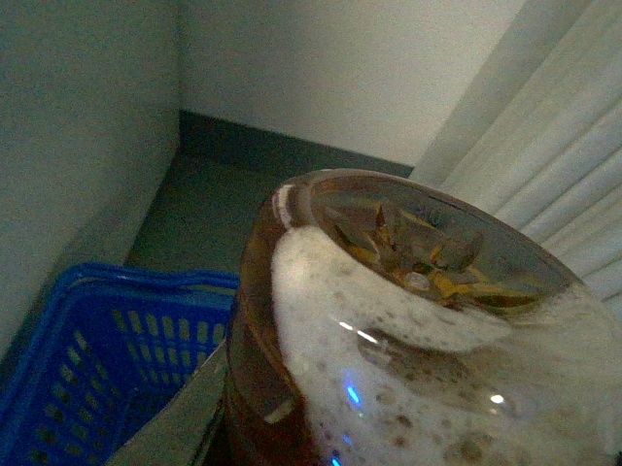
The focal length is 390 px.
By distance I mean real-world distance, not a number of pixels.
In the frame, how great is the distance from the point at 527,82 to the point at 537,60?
0.023 meters

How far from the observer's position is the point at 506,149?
0.412 metres

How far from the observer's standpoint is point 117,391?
457 millimetres

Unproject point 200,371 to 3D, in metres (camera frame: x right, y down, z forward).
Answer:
(-0.021, 0.025, 0.073)

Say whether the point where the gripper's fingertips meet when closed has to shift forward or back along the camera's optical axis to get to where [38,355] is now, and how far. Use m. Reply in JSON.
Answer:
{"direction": "forward", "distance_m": 0.211}

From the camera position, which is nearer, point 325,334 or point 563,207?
point 325,334

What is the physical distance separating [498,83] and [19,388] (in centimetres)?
58.5

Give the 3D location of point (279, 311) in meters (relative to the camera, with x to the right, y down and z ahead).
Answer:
(-0.005, 0.012, 0.063)

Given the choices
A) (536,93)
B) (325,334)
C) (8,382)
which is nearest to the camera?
(325,334)

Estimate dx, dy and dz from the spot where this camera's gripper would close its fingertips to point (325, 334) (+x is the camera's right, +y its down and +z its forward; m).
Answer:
(-0.006, -0.007, -0.040)

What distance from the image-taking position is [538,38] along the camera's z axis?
1.398 feet

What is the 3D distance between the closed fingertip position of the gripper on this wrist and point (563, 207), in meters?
0.320

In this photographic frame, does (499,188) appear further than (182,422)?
Yes

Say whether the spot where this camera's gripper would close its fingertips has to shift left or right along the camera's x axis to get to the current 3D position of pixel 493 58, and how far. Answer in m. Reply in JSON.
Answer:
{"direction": "right", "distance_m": 0.221}

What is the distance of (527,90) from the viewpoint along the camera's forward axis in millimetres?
429

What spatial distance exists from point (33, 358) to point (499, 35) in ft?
2.104

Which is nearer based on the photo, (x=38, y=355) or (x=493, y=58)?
(x=38, y=355)

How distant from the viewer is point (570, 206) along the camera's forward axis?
328 millimetres

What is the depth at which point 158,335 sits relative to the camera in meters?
0.407

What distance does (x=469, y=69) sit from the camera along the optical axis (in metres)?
0.555

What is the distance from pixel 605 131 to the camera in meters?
0.303

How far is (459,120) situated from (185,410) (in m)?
0.576

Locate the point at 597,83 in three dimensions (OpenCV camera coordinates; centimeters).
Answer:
(22.9, -12.4, 30.7)

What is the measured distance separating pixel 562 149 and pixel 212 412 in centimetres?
37.8

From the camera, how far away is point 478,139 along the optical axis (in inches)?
19.96

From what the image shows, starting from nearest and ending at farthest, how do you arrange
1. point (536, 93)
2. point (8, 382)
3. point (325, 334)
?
point (325, 334)
point (8, 382)
point (536, 93)
